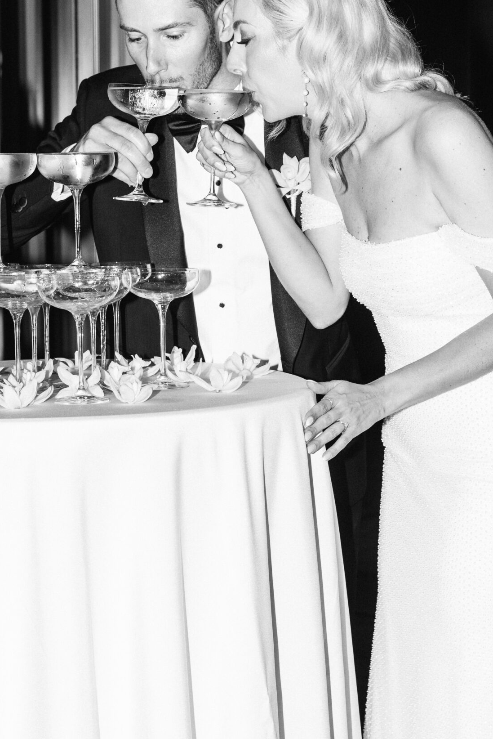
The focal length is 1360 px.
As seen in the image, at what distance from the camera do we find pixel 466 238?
2.15 m

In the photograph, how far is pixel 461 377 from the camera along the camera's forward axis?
7.15 ft

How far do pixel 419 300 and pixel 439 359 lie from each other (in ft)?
0.47

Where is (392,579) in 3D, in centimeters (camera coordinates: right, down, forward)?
(26, 37, 240)

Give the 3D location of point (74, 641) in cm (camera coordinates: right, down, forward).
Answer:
(-23, 36, 183)

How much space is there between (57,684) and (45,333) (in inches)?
27.1

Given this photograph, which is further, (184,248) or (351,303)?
(351,303)

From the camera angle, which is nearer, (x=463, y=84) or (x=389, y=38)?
(x=389, y=38)

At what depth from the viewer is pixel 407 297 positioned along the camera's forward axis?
7.49ft

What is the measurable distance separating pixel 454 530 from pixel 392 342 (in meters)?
0.35

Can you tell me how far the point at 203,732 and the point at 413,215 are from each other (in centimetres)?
90

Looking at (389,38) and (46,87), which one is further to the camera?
(46,87)

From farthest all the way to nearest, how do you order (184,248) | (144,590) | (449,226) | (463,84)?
(463,84)
(184,248)
(449,226)
(144,590)

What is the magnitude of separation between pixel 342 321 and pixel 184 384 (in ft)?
2.27

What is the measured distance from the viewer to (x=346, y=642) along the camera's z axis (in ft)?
7.11

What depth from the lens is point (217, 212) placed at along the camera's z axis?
2816 mm

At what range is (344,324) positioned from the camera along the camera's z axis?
2.79m

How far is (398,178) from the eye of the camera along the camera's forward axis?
2.26 meters

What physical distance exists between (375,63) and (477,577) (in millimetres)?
876

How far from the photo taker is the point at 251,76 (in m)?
2.30

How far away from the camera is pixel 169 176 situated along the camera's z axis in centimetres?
283

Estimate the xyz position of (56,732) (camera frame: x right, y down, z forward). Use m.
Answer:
(-0.25, 0.49, 1.84)

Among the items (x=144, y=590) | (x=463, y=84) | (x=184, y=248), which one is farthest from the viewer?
(x=463, y=84)
